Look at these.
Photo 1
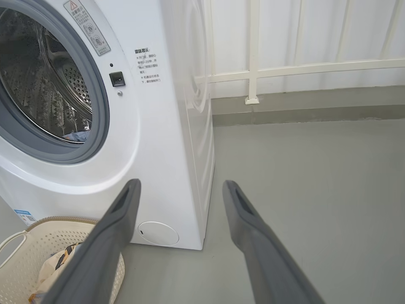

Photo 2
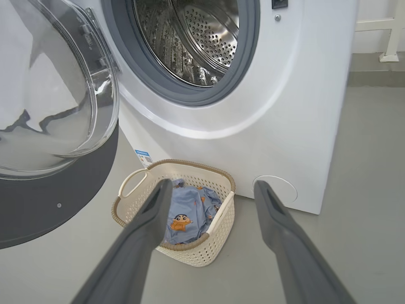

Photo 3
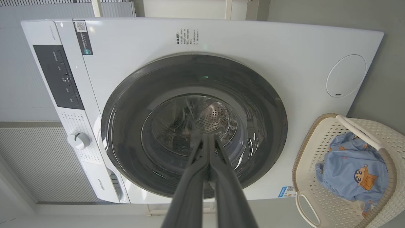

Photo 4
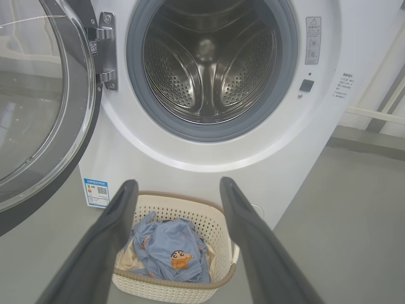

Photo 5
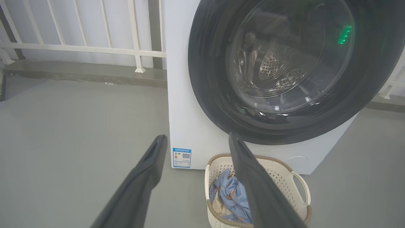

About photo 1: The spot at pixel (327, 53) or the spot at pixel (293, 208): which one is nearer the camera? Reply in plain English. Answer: Of the spot at pixel (327, 53) and the spot at pixel (293, 208), the one in front from the camera's view is the spot at pixel (293, 208).
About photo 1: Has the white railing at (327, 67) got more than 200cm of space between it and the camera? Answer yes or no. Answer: no
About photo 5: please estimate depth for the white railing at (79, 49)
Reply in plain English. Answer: The z-distance from the camera to the white railing at (79, 49) is 104.8cm.
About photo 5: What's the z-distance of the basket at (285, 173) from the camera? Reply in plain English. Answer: The range from the camera to the basket at (285, 173) is 51.7cm.
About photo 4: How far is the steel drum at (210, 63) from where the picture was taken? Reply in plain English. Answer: Measured from the camera, the steel drum at (210, 63) is 44.1cm away.
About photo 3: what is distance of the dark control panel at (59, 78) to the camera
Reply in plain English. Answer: The distance from the camera to the dark control panel at (59, 78) is 36.3cm.
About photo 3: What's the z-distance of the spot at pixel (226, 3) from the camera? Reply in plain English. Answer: The spot at pixel (226, 3) has a depth from the camera of 100.6cm.
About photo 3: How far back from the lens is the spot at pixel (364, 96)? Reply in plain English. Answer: In camera coordinates, the spot at pixel (364, 96) has a depth of 42.6cm.
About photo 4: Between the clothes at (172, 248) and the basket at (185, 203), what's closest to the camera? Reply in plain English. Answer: Looking at the clothes at (172, 248) and the basket at (185, 203), the camera sits closer to the clothes.
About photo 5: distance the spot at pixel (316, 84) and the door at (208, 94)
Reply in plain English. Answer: From the spot at pixel (316, 84) to the door at (208, 94) it is 31.4cm.
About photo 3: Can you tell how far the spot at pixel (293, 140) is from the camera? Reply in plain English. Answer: Looking through the camera, the spot at pixel (293, 140) is about 49.0cm away.
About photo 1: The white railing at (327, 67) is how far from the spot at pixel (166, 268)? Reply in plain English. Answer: The Euclidean distance from the spot at pixel (166, 268) to the white railing at (327, 67) measures 107.0cm.
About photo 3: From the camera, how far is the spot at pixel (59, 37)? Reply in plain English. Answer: The estimated depth of the spot at pixel (59, 37) from the camera is 33.5cm.
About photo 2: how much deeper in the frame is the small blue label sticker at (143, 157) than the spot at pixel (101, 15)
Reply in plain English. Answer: The depth offset of the small blue label sticker at (143, 157) relative to the spot at pixel (101, 15) is 28.8cm.
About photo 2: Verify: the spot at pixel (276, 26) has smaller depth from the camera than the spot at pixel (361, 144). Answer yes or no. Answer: yes
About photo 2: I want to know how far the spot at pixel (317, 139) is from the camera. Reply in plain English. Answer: The camera depth at the spot at pixel (317, 139) is 35.3cm.
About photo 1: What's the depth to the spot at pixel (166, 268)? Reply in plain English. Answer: The camera depth at the spot at pixel (166, 268) is 51.8cm.
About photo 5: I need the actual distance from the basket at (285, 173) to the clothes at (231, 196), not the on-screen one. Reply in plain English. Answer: Between the basket at (285, 173) and the clothes at (231, 196), the distance is 20.1cm.
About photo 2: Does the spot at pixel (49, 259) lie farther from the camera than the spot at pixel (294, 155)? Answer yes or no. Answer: yes
